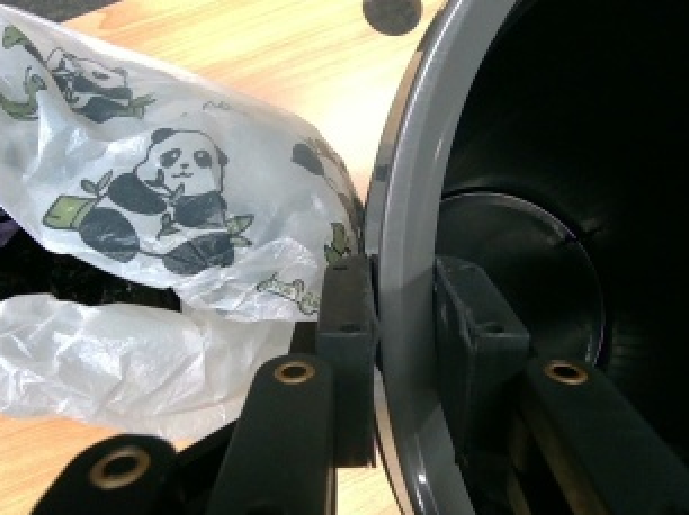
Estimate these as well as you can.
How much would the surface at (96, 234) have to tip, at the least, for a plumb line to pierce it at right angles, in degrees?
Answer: 28°
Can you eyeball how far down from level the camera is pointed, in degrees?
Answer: 82°
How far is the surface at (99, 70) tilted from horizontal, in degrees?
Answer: 49°
